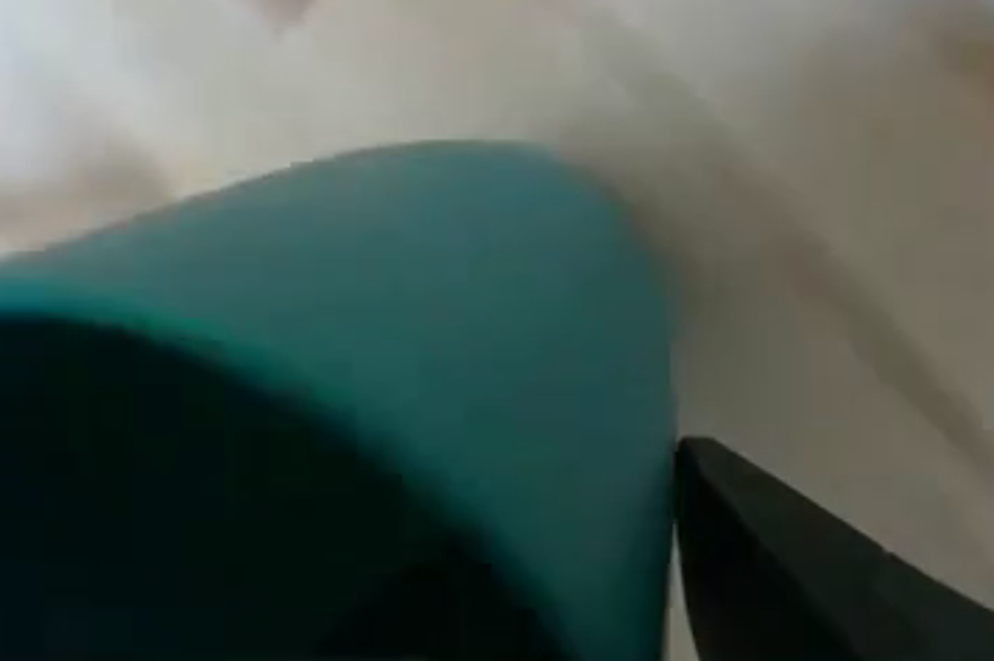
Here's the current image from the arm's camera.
How far do the fingertips need to slide left or right to match up with the green cup? -> Left: 6.3 cm
